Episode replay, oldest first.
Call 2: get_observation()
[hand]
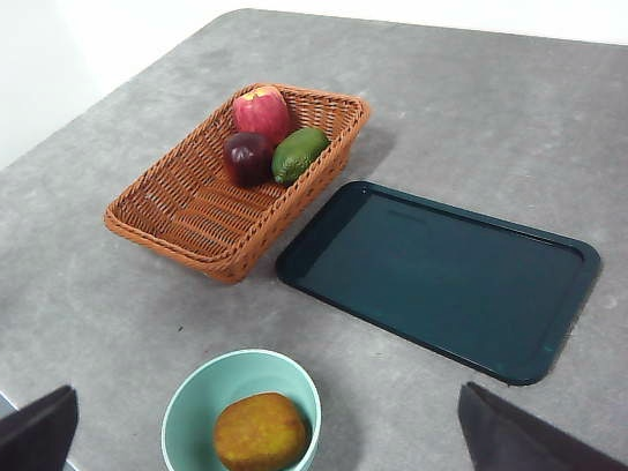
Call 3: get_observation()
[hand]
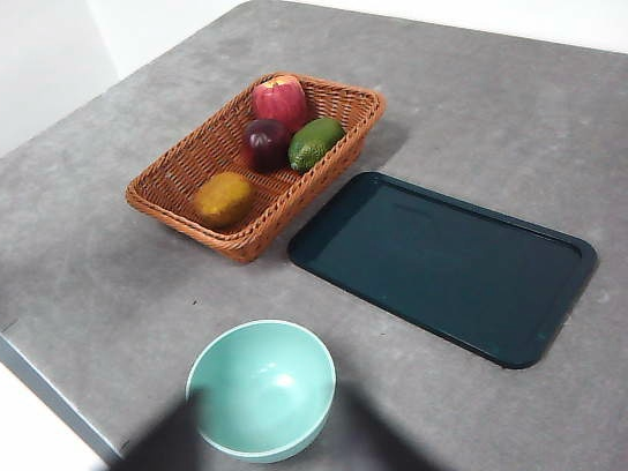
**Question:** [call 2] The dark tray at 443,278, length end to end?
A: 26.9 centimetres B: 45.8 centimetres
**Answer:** A

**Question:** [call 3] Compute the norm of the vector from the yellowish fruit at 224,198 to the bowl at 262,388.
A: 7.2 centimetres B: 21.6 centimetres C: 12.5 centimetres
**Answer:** B

